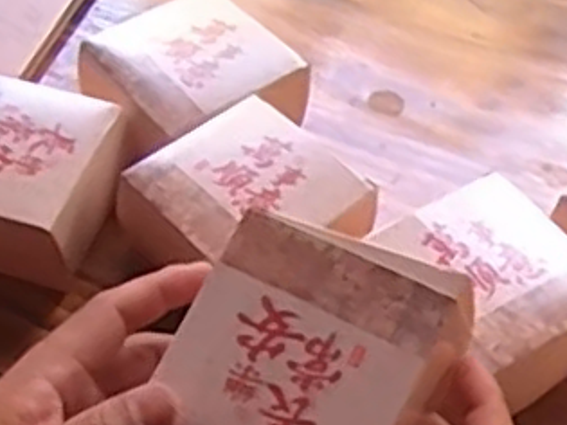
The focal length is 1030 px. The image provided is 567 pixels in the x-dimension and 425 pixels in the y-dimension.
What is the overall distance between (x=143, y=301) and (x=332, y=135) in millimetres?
207

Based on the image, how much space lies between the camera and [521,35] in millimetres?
641

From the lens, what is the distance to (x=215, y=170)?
1.591 feet

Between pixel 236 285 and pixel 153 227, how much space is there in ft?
0.567

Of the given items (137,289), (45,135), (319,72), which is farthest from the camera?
(319,72)

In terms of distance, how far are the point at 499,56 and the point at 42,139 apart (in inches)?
11.18

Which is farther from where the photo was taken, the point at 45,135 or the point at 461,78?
the point at 461,78

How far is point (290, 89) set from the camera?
541mm

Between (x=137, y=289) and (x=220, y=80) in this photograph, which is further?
(x=220, y=80)

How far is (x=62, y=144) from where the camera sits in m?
0.494

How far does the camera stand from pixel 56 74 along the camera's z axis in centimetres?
63.2

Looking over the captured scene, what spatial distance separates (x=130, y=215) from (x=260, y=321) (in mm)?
186

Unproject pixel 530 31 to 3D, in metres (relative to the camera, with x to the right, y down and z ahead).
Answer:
(0.148, -0.109, 0.644)

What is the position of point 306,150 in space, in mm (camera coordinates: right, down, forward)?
(10, -29, 493)

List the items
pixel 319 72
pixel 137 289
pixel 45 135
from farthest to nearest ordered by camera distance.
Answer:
1. pixel 319 72
2. pixel 45 135
3. pixel 137 289

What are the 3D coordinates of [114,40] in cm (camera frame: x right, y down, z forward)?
(-8.9, -8.9, 53.5)

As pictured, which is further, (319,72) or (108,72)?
(319,72)

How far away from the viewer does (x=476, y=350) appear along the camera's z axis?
16.60 inches

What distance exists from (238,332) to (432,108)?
0.277m

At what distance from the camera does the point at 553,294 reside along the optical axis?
1.463 feet

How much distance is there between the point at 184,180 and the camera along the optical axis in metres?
0.478

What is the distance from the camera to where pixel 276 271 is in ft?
1.184

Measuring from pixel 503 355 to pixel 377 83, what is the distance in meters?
0.227
